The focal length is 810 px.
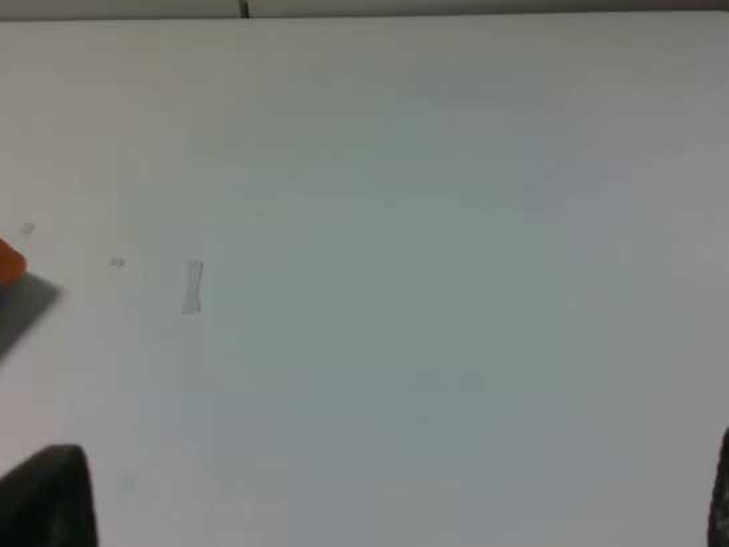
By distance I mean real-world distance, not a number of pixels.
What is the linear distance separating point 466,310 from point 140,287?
187 millimetres

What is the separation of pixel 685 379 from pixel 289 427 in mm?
209

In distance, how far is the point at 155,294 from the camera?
1.529 feet

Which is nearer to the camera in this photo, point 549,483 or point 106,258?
point 549,483

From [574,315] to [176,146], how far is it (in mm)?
283

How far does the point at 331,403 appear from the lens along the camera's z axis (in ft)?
1.39

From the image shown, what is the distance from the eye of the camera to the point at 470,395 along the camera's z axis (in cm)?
42.7

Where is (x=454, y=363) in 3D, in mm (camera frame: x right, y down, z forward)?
(49, 49, 440)

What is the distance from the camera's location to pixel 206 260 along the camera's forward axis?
485 mm

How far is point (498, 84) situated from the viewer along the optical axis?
0.60 meters

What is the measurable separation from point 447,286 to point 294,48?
0.25 meters

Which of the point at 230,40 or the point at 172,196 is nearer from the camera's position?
the point at 172,196

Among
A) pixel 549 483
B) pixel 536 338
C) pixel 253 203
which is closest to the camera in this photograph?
pixel 549 483

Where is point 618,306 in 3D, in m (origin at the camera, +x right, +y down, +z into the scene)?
(0.145, 0.019, 0.462)

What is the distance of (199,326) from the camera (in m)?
0.45

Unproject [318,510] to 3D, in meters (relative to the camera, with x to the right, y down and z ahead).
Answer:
(-0.022, 0.113, 0.386)

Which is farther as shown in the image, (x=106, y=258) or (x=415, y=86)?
(x=415, y=86)

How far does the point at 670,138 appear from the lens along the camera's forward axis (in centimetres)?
55.9

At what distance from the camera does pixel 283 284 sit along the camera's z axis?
1.559 feet

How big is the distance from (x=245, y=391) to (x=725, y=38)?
473 millimetres

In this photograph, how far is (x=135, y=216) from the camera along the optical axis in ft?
1.66

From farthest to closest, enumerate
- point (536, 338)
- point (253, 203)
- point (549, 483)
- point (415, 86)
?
1. point (415, 86)
2. point (253, 203)
3. point (536, 338)
4. point (549, 483)

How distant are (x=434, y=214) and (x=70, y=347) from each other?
228mm
